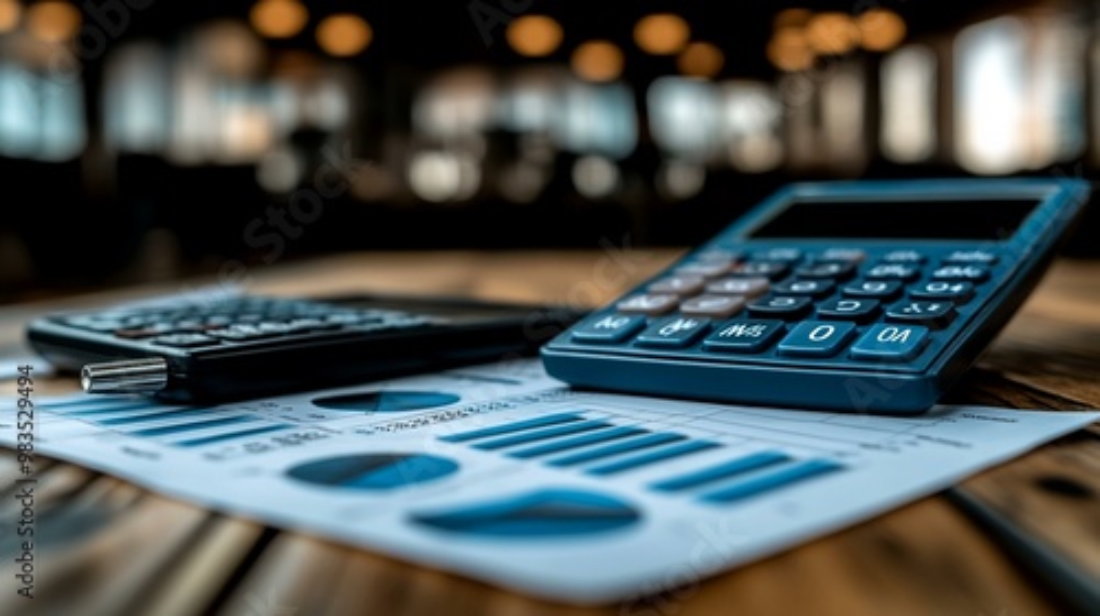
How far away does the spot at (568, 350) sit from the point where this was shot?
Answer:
39.6 cm
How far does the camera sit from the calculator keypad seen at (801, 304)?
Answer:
39.4 cm
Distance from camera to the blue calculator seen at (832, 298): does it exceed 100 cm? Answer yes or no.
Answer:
no
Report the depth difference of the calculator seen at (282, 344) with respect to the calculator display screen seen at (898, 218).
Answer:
-6.5 cm
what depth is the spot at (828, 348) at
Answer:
36.4 cm
